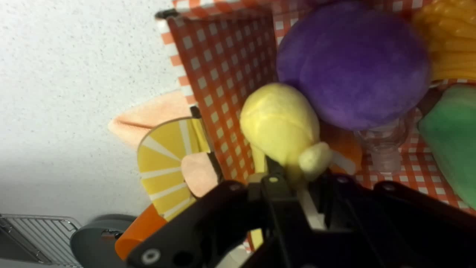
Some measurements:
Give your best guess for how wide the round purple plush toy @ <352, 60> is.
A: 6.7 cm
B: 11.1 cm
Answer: A
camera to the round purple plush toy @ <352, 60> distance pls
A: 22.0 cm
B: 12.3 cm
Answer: B
